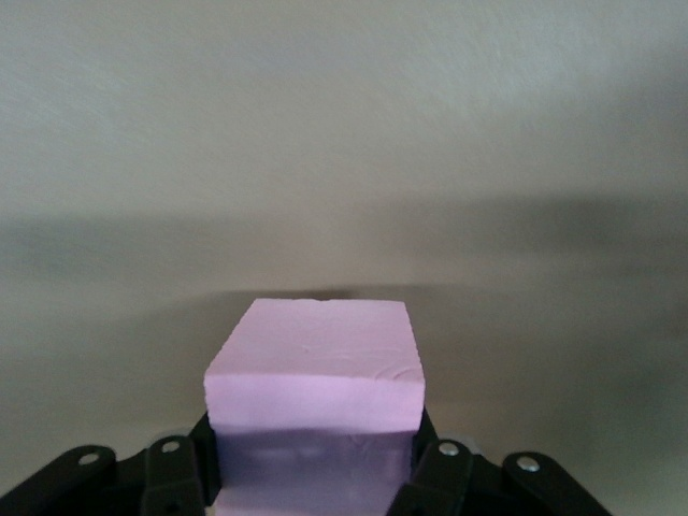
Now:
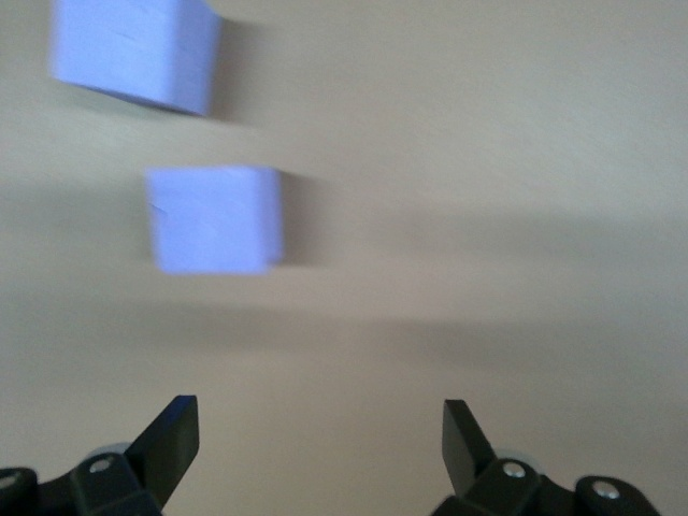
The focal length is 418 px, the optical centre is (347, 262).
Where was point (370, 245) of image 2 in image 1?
out of view
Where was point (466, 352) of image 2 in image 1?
[126, 68]
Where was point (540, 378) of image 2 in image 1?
[260, 107]
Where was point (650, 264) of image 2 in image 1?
out of view
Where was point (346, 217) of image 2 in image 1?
out of view
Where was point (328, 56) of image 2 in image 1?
out of view
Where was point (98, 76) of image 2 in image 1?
out of view
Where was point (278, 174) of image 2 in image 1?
out of view
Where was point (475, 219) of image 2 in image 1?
out of view
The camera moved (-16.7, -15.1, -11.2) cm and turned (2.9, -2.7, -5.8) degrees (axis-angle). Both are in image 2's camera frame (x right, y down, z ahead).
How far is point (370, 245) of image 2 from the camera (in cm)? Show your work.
Same point in image 1: out of view, so can't triangulate
Estimated depth: about 29.0 cm
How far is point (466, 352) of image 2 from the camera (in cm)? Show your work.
Same point in image 1: (126, 68)
Lens distortion: small
Corrected for the turn = (126, 68) rotated by (-2.9, 2.7, 5.8) degrees = (174, 78)
Shift in x = 174 - 466 = -292 px
Pixels from centre = 174 - 347 = -173 px
Depth = (focal length * move right - pixels from centre * move ahead) / shift = (418 * (-16.7) - (-173) * (-11.2)) / (-292) = (-6980.6 - 1937.6) / (-292) = -8918.2 / (-292) = 30.5 cm
